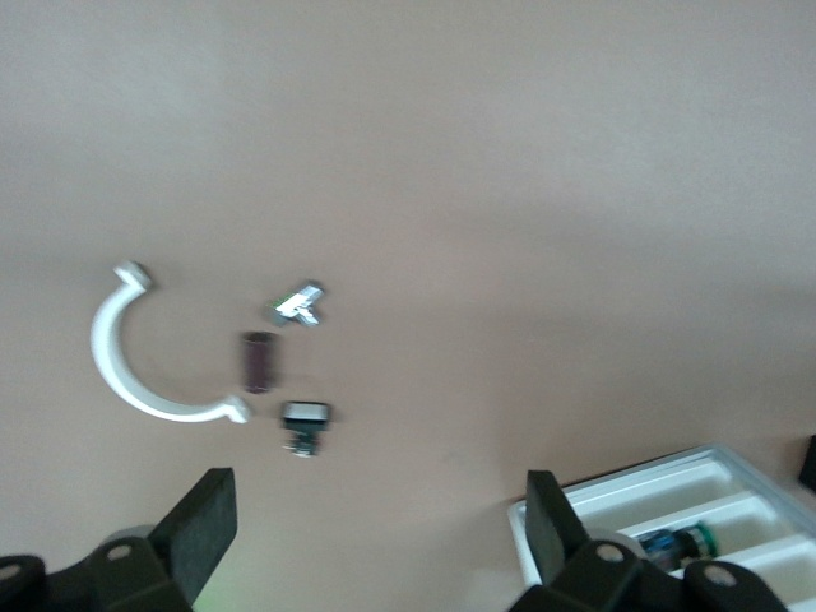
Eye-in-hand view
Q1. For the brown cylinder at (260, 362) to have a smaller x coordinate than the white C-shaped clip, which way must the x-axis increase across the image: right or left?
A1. left

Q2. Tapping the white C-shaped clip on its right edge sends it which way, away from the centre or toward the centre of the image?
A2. away from the centre

